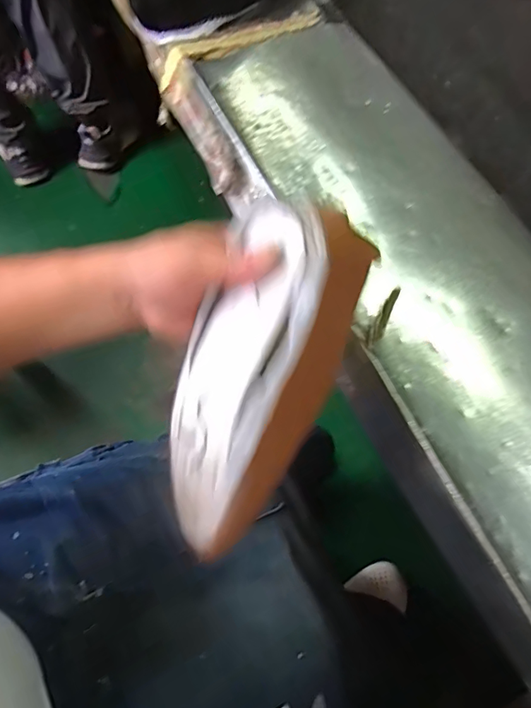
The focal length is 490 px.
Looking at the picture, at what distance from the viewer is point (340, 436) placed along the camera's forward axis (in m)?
1.024

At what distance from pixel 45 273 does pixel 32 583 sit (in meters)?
0.288

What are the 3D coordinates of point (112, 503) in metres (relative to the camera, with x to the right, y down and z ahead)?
(-0.153, 0.149, 0.486)

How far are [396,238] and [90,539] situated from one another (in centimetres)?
41.3

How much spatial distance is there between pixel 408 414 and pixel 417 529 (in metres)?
0.680

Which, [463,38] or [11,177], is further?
[11,177]

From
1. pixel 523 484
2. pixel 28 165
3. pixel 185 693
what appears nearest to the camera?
pixel 523 484

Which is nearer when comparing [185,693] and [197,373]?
[197,373]

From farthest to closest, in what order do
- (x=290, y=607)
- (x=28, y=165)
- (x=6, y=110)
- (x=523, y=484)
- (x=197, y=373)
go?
(x=28, y=165) > (x=6, y=110) > (x=290, y=607) > (x=523, y=484) > (x=197, y=373)

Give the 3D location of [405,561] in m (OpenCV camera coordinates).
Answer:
(0.272, 0.404, 0.950)

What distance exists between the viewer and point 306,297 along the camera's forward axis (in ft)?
0.905

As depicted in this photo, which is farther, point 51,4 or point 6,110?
point 6,110

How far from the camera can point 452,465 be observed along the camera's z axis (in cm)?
38.1

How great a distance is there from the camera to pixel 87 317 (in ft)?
1.124

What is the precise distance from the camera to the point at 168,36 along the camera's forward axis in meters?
0.600

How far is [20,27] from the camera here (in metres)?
1.133

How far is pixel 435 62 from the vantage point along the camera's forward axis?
0.665 meters

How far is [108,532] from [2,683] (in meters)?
0.157

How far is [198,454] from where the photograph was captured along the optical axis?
33.9 cm

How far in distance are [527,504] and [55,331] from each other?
37.5cm

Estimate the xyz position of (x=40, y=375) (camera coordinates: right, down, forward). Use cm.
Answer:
(-51.9, 4.9, 111.8)

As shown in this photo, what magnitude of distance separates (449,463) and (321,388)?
12.7 centimetres

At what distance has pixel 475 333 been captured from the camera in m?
0.438
